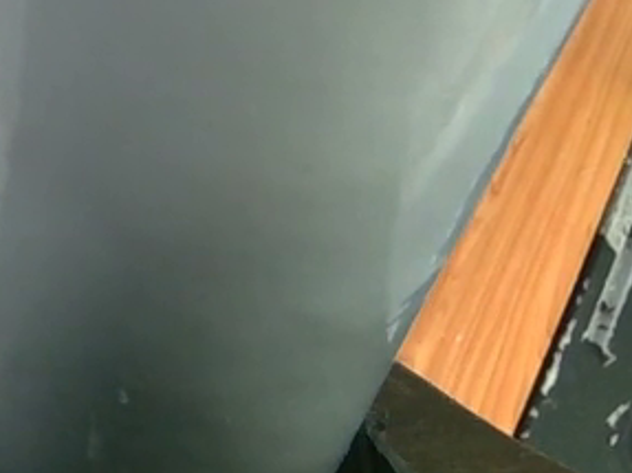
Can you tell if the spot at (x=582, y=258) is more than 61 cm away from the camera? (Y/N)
N
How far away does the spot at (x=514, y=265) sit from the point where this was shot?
The distance from the camera to the spot at (x=514, y=265) is 47.2 cm.
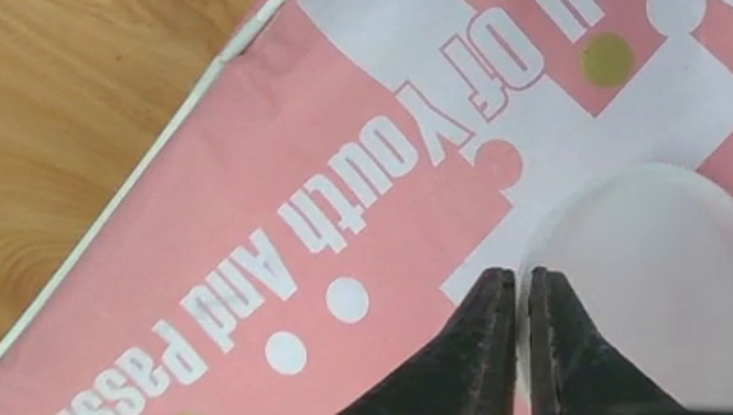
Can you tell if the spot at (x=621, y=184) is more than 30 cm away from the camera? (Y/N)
N
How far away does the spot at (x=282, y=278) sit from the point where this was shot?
The distance from the camera to the spot at (x=282, y=278) is 21.2 cm.
